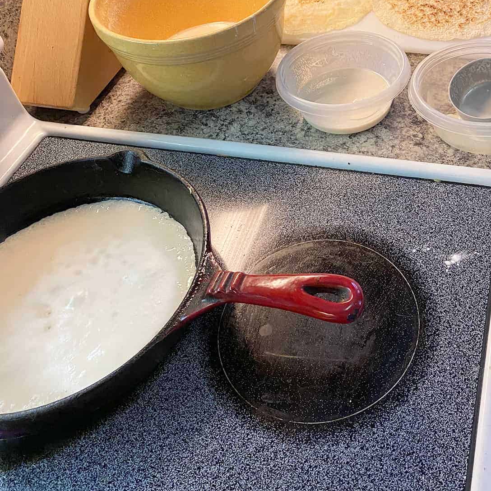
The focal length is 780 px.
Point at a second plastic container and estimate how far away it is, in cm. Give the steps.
Location: (343, 79)
Edge pixels: (276, 88), (409, 71)
Apparent size = sqrt((409 - 276)^2 + (88 - 71)^2) = 134 px
True size: about 14.2 cm
Distance = focal length * true size / apparent size = 780 * 14.2 / 134 = 82.7 cm
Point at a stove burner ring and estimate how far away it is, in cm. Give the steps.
Location: (317, 348)
Edge pixels: (234, 388), (411, 290)
Apparent size = sqrt((411 - 234)^2 + (388 - 290)^2) = 202 px
True size: about 16.5 cm
Distance = focal length * true size / apparent size = 780 * 16.5 / 202 = 63.7 cm
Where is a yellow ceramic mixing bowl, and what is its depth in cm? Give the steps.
Location: (194, 11)
Edge pixels: (96, 31), (282, 10)
Apparent size = sqrt((282 - 96)^2 + (31 - 10)^2) = 187 px
True size: about 19.9 cm
Distance = focal length * true size / apparent size = 780 * 19.9 / 187 = 83.0 cm
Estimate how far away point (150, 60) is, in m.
0.755
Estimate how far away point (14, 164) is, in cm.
82.7
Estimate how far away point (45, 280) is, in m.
0.690
